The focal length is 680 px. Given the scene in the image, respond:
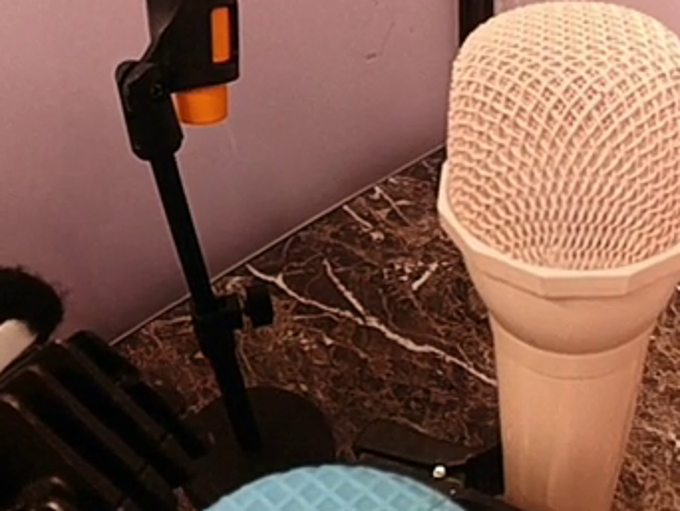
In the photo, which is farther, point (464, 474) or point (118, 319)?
point (118, 319)

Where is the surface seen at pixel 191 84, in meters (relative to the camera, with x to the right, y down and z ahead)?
(-0.067, -0.077, 0.297)

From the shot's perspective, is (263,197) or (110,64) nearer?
(110,64)

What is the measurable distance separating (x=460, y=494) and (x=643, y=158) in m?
0.12

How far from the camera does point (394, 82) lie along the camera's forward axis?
2.376ft

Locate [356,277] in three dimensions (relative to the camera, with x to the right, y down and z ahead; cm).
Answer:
(1.5, 1.9, 59.6)

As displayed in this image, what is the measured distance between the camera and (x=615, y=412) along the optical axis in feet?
0.46

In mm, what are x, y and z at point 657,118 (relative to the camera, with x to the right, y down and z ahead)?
(47, -21, 93)

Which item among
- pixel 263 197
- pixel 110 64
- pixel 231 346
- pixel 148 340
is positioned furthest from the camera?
pixel 263 197

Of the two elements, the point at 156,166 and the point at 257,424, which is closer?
the point at 156,166

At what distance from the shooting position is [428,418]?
0.48 meters

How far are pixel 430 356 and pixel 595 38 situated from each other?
0.44 metres

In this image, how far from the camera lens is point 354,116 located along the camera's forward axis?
709 millimetres

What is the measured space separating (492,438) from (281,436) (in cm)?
14.7

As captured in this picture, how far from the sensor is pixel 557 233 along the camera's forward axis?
10.1 centimetres

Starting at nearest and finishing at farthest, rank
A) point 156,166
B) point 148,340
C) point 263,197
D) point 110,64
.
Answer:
point 156,166, point 110,64, point 148,340, point 263,197

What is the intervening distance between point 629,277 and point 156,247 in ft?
1.82

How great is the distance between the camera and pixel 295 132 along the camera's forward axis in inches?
26.23

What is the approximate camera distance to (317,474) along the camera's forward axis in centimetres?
6.8

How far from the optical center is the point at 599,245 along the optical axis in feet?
0.33

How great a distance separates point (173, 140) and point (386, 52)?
0.45 metres

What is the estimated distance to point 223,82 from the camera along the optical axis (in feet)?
0.99

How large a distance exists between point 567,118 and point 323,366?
0.44m
